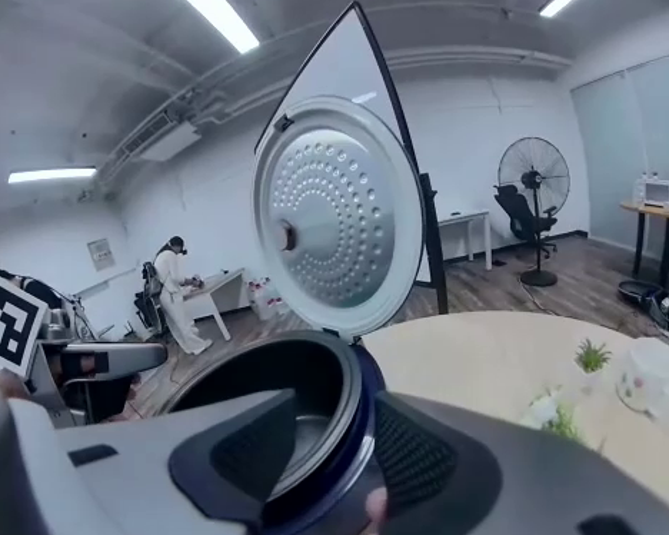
> I need to know if point (359, 160) is closer than 0.3 ft to the camera. True or false?
False
> Is point (465, 186) set back farther from the camera than point (439, 288)? True or false?
True
> Estimate how far from the lens point (259, 221) is. (in feet) A rough figure will do. Tell me briefly.
1 ft, roughly.
> ok so point (455, 226) and point (455, 288), which one is further away from the camera in this shot
Tell me briefly.
Point (455, 226), it's more distant.
> Taking 4 ft as the threshold, is point (243, 332) beyond it from the camera? True or false?
True
